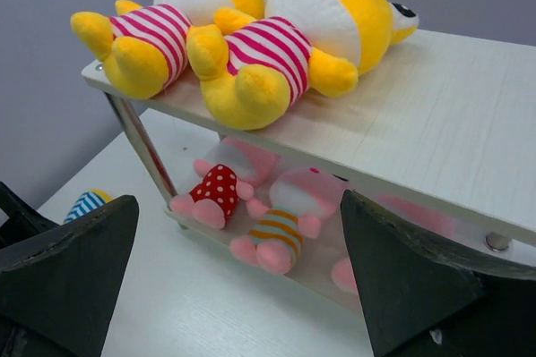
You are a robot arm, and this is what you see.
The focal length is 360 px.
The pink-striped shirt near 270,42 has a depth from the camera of 26 centimetres.
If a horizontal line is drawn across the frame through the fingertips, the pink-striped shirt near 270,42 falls above it.
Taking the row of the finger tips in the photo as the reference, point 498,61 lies above it.
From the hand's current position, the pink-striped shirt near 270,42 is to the right.
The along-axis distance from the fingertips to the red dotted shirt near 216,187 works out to 22 centimetres.
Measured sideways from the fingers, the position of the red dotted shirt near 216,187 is 4 centimetres to the left.
